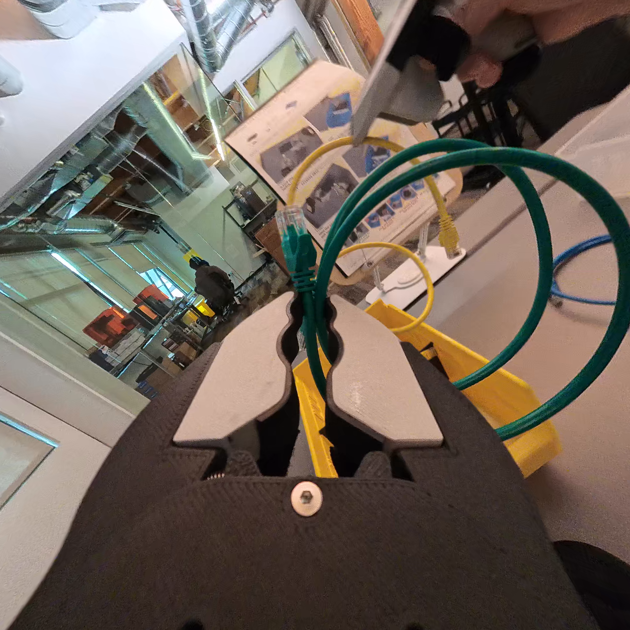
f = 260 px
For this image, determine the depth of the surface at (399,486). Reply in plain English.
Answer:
In camera coordinates, the surface at (399,486) has a depth of 2.0 inches.
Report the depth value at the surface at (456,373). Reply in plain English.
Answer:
Along the camera's viewing axis, the surface at (456,373) is 13.6 inches out.
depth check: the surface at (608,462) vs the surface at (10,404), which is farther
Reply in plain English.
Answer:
Between the surface at (608,462) and the surface at (10,404), the one lying at greater depth is the surface at (10,404).
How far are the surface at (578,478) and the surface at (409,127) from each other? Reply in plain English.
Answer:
The real-world distance between the surface at (578,478) and the surface at (409,127) is approximately 23.4 inches.
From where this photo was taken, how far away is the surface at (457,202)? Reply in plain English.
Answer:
In this image, the depth of the surface at (457,202) is roughly 98.7 inches.
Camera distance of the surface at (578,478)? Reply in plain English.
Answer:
Along the camera's viewing axis, the surface at (578,478) is 9.3 inches out.
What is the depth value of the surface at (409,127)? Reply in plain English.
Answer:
The range from the camera to the surface at (409,127) is 20.6 inches.
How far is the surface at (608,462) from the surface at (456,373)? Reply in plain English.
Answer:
The surface at (456,373) lies at a distance from the surface at (608,462) of about 5.7 inches.
